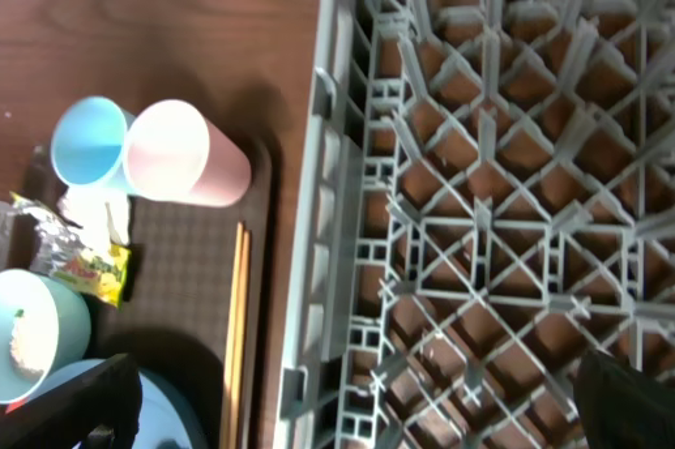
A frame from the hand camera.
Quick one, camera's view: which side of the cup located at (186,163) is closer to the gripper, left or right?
right
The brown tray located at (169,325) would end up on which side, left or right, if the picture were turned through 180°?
right
